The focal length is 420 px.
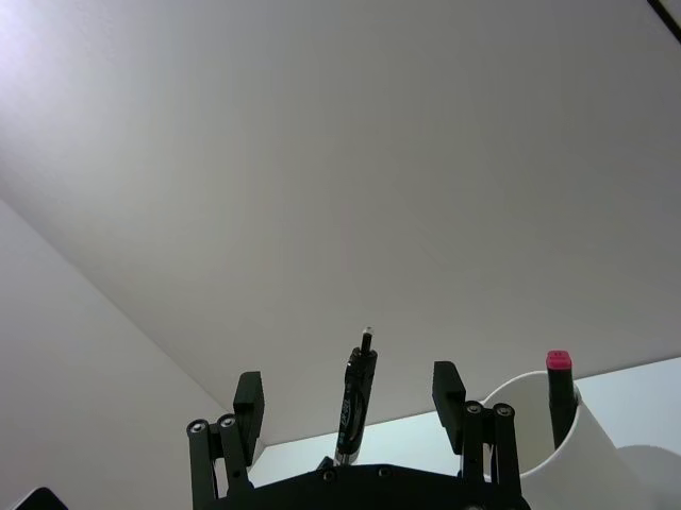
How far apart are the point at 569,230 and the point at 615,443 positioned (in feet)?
0.62

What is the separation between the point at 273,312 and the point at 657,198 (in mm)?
467

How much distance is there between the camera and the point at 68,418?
67.3 centimetres

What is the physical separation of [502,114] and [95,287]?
0.76 metres

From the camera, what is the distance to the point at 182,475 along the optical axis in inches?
29.06

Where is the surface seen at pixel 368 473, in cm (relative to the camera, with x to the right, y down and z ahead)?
(0.8, 5.7, 10.9)

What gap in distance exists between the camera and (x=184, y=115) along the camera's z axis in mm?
450

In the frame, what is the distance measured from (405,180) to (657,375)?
282 millimetres

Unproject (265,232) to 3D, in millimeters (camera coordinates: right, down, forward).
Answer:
(-87, -28, 512)

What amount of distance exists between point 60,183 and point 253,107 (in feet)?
1.46

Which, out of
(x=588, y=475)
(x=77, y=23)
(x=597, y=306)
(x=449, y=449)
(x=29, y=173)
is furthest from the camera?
(x=29, y=173)

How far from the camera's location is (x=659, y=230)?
1.003 ft

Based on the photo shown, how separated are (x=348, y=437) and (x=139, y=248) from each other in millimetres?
595

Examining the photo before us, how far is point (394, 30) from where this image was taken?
30.2cm

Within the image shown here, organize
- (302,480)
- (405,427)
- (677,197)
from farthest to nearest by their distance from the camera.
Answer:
1. (405,427)
2. (677,197)
3. (302,480)

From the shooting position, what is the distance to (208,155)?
472 millimetres

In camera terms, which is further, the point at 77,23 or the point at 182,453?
the point at 182,453

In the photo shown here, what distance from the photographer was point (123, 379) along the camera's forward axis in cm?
74.3

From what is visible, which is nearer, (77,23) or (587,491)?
(587,491)

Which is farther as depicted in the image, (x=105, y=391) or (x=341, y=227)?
(x=105, y=391)

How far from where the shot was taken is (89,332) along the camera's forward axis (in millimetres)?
740

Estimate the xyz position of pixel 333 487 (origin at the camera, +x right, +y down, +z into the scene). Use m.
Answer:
(-0.001, 0.059, 0.106)

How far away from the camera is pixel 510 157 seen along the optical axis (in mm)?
323
